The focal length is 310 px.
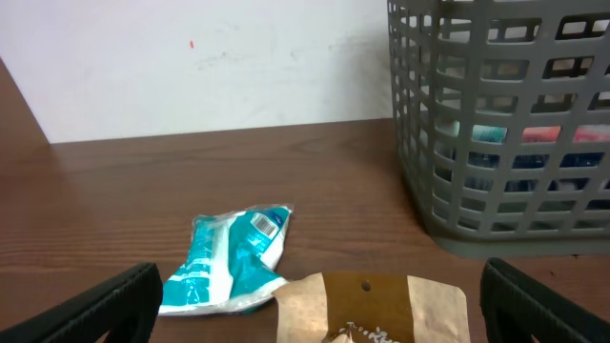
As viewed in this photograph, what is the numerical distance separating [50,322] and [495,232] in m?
0.304

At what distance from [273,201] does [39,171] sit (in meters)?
0.449

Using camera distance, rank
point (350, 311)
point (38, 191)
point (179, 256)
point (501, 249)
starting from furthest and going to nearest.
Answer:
point (38, 191), point (179, 256), point (501, 249), point (350, 311)

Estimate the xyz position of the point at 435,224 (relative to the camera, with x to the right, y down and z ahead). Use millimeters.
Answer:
(127, 52, 306)

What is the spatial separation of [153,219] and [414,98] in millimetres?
341

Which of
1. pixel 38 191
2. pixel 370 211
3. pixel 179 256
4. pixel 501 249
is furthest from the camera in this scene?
pixel 38 191

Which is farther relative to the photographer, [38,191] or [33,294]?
[38,191]

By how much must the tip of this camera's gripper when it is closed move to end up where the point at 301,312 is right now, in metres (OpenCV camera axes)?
(-0.003, 0.078, 0.149)

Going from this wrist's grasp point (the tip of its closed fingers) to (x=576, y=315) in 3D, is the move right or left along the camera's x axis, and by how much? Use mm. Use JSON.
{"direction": "right", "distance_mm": 55}

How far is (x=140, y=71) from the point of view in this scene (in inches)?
22.61

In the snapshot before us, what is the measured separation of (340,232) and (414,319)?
15.7 centimetres

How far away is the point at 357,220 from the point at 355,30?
0.349 m

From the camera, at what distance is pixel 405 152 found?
1.209ft

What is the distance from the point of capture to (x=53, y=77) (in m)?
0.580

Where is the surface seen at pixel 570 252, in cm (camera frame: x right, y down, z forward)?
(25.0, 7.6, 29.1)

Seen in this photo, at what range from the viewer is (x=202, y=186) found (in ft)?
1.502

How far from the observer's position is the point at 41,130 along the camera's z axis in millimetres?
631

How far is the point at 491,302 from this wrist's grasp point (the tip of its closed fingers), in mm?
51

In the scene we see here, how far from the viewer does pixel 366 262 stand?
1.019 feet

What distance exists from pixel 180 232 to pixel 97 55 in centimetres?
41.4

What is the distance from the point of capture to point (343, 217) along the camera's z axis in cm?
37.1

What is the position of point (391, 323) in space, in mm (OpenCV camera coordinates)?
(58, 104, 212)

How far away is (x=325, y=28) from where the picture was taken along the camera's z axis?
536mm

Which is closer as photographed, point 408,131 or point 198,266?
point 198,266

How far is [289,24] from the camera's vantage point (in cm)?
53.3

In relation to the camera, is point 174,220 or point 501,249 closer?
point 501,249

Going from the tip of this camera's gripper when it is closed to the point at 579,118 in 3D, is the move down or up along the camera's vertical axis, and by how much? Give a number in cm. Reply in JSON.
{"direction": "up", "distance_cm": 6.8}
